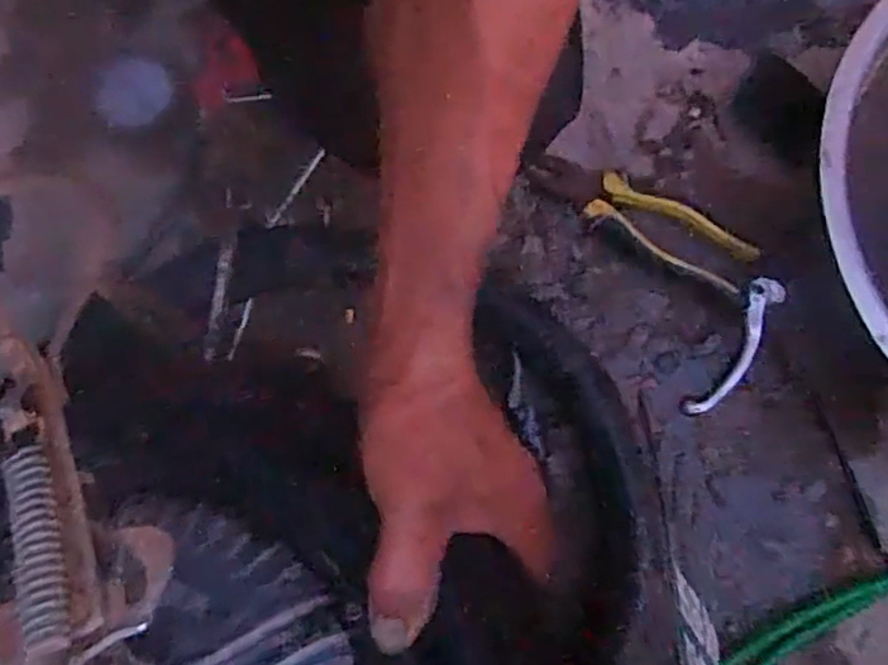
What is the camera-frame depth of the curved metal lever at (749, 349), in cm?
53.5
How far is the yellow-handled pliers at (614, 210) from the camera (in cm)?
55.1
